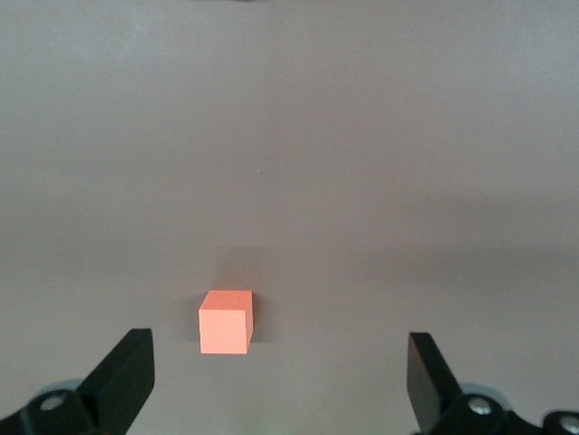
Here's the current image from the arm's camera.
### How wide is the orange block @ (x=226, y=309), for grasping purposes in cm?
6.8cm

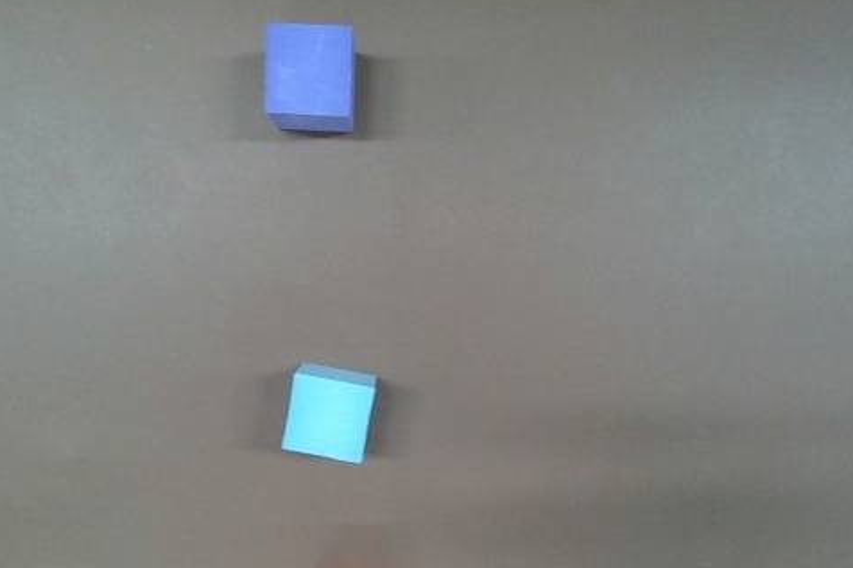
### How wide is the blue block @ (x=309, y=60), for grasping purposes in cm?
6.1cm

